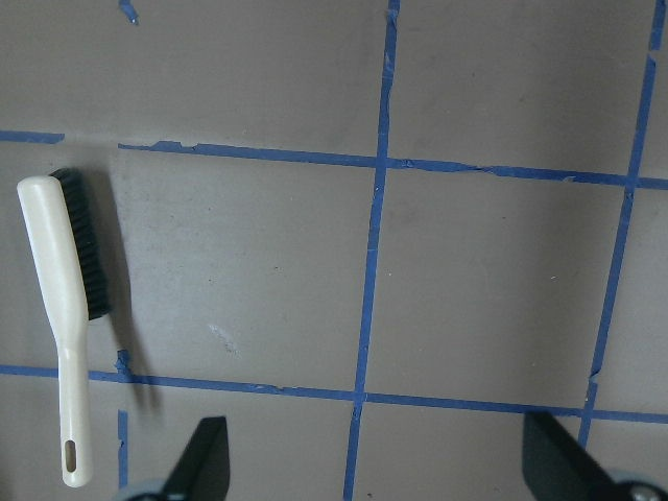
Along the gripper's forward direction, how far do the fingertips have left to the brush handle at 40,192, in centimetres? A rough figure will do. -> 26 cm
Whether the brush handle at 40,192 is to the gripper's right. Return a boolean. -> false
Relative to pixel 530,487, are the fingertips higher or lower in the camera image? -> higher
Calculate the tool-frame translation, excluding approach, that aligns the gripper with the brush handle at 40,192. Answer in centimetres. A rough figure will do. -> left by 27 cm / up by 8 cm
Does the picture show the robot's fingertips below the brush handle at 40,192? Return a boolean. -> true
